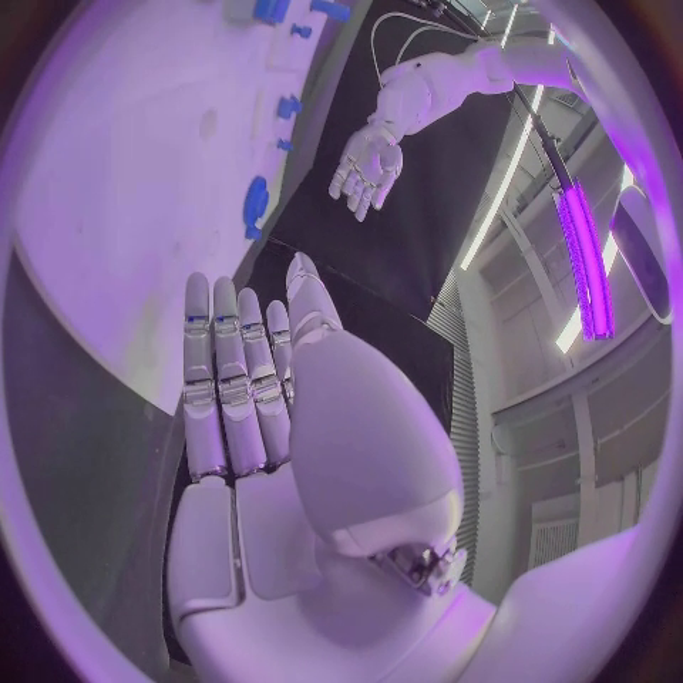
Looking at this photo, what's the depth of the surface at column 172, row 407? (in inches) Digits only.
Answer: 7.4
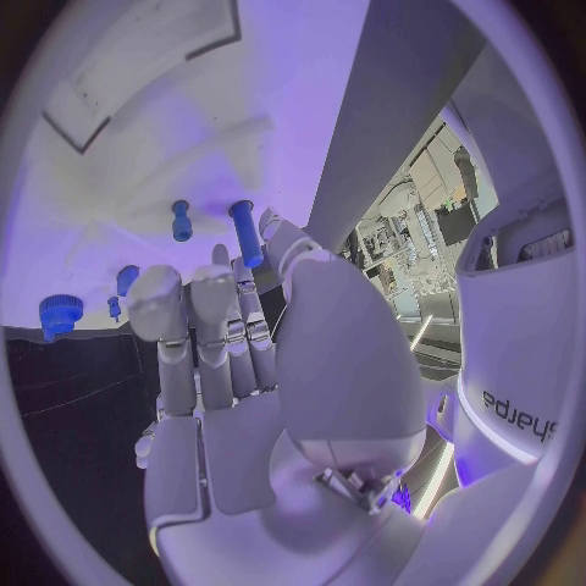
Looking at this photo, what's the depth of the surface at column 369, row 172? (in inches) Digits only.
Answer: 7.0
